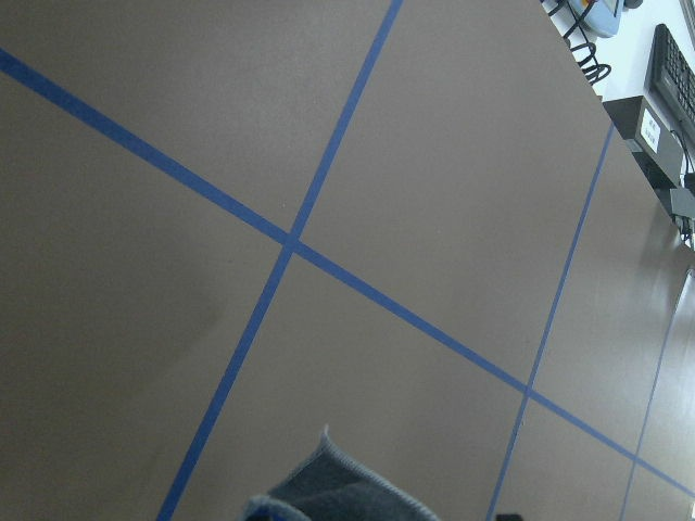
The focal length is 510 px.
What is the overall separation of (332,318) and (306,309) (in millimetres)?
28

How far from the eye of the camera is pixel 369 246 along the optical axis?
439 millimetres

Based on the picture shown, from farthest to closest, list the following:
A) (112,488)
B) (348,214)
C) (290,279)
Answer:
(348,214) → (290,279) → (112,488)

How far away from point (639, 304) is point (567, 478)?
0.311 meters

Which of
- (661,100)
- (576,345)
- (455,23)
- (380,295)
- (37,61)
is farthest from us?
(661,100)

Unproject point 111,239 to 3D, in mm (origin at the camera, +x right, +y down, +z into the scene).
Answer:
(-143, -15, 305)

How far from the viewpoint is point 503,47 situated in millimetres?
542

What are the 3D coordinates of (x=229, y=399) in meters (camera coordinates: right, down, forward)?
(-0.085, 0.098, 0.363)

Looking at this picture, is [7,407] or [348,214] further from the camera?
[348,214]

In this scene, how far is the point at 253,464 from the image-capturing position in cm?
37.9

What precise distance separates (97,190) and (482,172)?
0.377 meters

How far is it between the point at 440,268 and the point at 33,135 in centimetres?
35.5

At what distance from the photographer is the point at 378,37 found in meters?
0.430

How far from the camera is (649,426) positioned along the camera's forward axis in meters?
0.892

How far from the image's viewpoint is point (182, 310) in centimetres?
33.7

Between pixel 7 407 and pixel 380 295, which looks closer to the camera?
pixel 7 407

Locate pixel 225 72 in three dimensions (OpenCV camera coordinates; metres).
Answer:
(-0.084, -0.131, 0.345)

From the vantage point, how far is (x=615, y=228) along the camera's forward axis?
746 millimetres

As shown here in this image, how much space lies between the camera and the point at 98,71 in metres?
0.295

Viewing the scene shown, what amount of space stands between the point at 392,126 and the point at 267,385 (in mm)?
245

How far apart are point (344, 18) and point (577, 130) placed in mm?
390

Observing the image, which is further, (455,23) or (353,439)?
(455,23)

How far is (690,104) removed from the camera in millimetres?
1125
